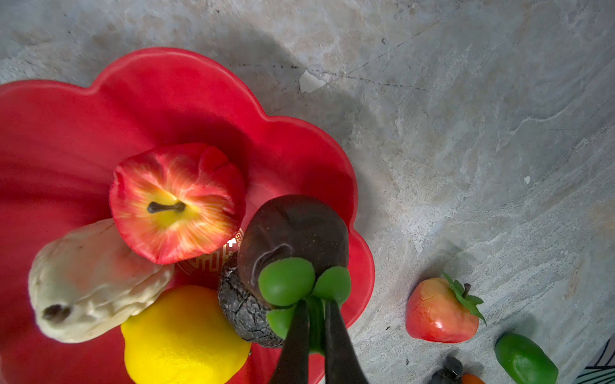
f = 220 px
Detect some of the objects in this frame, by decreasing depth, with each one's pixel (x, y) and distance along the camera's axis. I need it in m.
1. green toy pepper: [524, 360]; 0.246 m
2. red toy apple: [439, 309]; 0.196 m
3. black wrinkled toy fruit: [246, 314]; 0.145 m
4. yellow toy lemon: [185, 336]; 0.139 m
5. red toy apple: [176, 203]; 0.112 m
6. white toy mango: [85, 283]; 0.108 m

